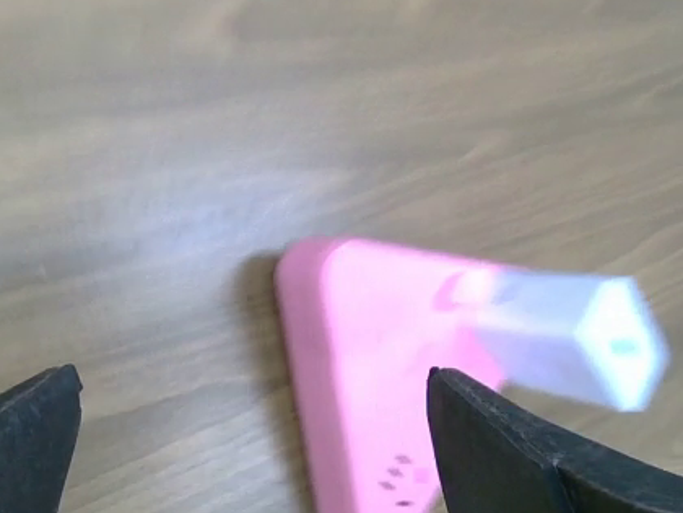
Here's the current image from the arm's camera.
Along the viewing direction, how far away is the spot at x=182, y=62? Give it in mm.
263 millimeters
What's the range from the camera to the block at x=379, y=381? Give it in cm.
24.6 centimeters
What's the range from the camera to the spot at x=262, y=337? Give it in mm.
270 millimeters
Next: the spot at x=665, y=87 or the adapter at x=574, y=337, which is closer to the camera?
the adapter at x=574, y=337
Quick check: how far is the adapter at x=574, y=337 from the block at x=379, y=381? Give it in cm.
7.3 centimeters
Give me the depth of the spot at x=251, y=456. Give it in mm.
262 millimeters
